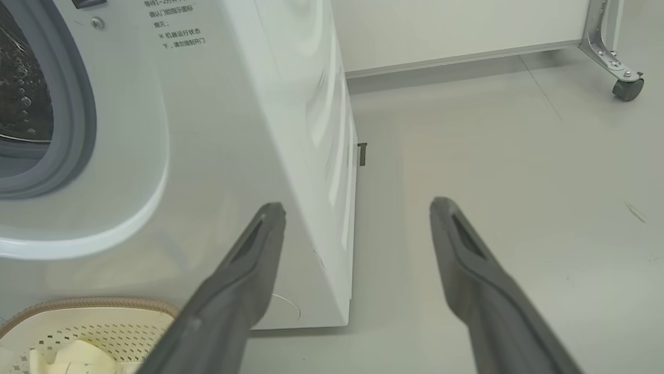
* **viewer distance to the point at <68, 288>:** 18.9 inches.
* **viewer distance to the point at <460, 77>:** 36.9 inches.
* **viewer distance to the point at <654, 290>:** 18.1 inches.
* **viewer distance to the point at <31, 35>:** 10.0 inches.
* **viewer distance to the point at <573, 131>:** 27.8 inches.
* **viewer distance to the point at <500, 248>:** 22.0 inches.
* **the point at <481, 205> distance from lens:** 24.7 inches.
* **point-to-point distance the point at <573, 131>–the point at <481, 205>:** 11.2 inches.
